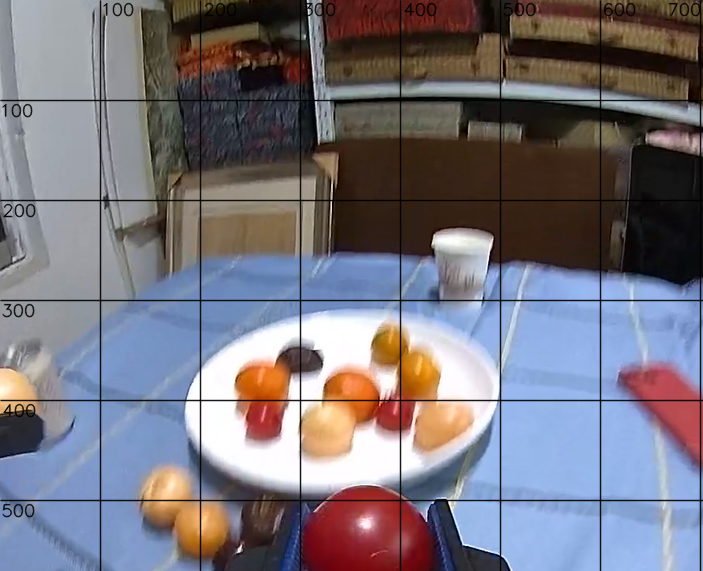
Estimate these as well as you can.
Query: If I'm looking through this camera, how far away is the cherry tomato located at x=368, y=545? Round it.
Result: 0.1 m
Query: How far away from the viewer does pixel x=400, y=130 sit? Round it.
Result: 1.4 m
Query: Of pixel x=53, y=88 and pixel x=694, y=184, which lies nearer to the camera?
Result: Pixel x=694, y=184
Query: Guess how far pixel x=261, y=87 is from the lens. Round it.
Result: 1.6 m
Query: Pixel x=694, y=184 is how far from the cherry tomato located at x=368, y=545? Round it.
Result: 1.3 m
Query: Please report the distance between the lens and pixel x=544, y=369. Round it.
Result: 0.4 m
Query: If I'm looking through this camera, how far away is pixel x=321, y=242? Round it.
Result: 1.5 m
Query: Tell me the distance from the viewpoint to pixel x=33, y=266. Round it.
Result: 1.3 m
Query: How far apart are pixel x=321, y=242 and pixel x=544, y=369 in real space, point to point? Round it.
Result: 1.1 m
